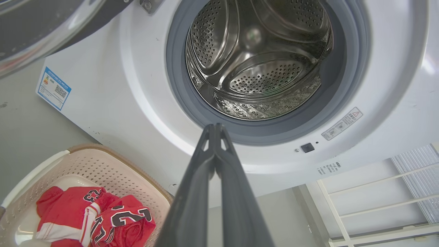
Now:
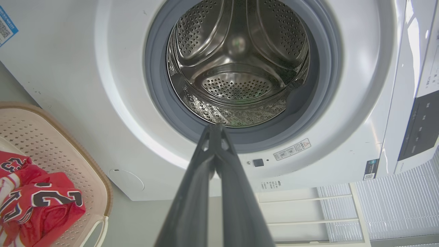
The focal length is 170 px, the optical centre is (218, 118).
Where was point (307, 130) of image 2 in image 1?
[352, 98]
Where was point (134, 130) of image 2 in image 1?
[178, 144]
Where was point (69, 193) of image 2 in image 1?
[139, 211]
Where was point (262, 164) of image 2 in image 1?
[312, 148]
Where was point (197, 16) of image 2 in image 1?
[206, 26]
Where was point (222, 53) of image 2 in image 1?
[240, 50]
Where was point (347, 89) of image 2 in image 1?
[385, 37]
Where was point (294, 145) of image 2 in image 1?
[342, 119]
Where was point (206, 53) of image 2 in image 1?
[225, 56]
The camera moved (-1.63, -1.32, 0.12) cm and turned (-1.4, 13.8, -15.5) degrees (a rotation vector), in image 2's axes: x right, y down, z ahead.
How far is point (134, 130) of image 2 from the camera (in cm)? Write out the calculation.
Same point in image 1: (178, 144)
Lens distortion: small
With the camera's turn undone = (178, 144) rotated by (1.4, -13.8, 15.5) degrees = (126, 124)
Parallax in x = 126 − 134 = -8 px, too small to triangulate
Estimated depth ≈ 38.8 cm
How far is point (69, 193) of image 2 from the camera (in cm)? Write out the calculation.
Same point in image 1: (139, 211)
Lens distortion: too large to triangulate
Estimated depth ≈ 32.1 cm
